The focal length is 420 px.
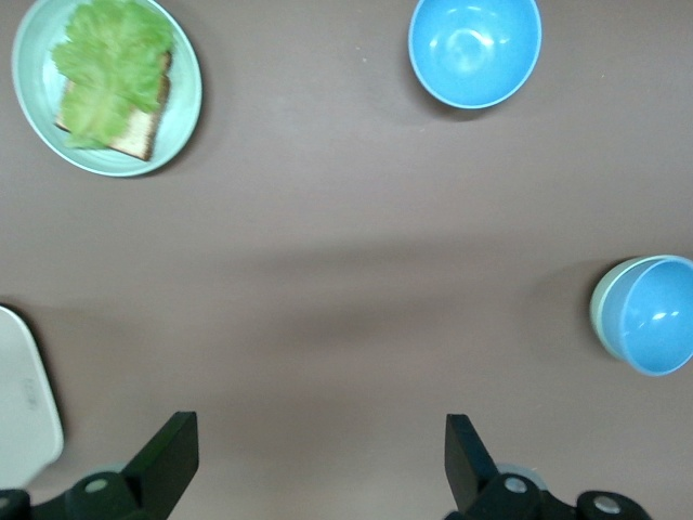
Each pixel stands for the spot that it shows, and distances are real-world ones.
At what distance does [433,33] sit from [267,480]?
1.992 feet

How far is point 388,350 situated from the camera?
21.49 inches

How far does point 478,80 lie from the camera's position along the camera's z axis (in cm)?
46.5

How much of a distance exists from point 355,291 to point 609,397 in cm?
37.7

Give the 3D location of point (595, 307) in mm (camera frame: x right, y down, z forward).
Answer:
(297, 51, 506)

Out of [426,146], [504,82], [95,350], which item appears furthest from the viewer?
[95,350]

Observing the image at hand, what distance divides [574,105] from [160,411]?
64.7 cm

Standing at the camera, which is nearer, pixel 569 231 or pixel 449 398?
pixel 569 231

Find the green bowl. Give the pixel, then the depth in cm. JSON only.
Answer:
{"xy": [598, 310], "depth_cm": 49.9}

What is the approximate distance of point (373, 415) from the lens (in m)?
0.57

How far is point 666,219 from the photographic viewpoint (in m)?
0.52

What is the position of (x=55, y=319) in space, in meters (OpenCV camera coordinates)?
(-0.378, 0.070, 0.534)

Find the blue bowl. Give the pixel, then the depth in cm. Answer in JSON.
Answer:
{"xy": [653, 314], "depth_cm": 52.5}

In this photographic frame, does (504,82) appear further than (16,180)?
No

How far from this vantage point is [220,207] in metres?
0.51

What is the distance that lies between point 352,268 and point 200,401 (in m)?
0.27

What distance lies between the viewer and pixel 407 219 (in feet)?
1.68

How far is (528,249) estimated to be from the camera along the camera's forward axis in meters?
0.52

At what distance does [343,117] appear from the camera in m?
0.48
